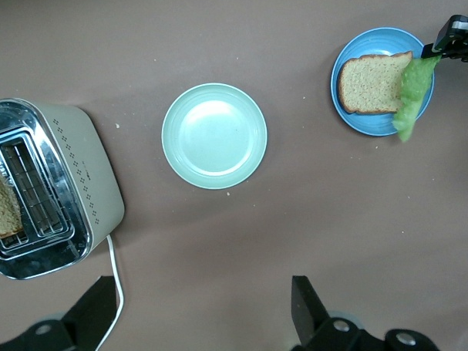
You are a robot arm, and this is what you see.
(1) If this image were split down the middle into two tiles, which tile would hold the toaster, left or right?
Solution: left
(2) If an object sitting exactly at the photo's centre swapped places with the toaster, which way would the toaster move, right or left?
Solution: right
